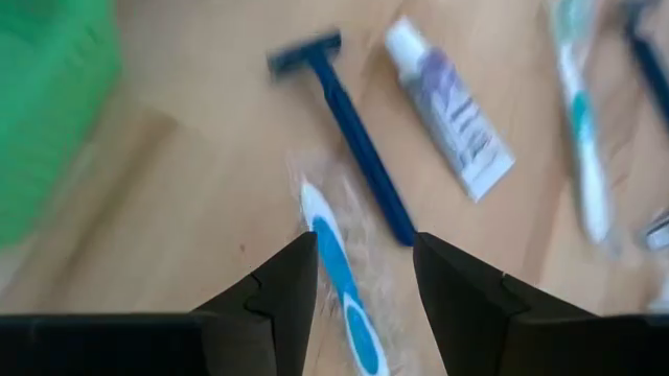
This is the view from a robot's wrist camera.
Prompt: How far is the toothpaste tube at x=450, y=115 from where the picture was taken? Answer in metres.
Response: The toothpaste tube at x=450, y=115 appears at a camera distance of 0.177 m.

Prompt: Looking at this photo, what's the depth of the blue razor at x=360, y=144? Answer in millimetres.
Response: From the viewpoint of this photo, the blue razor at x=360, y=144 is 169 mm away.

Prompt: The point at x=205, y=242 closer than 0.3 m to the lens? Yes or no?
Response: yes

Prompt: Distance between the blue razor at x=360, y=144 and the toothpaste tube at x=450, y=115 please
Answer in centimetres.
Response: The blue razor at x=360, y=144 and the toothpaste tube at x=450, y=115 are 5.1 cm apart.

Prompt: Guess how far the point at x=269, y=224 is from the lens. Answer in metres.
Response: In this image, the depth of the point at x=269, y=224 is roughly 0.158 m.

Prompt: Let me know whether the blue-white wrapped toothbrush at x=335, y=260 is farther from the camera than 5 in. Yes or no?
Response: yes

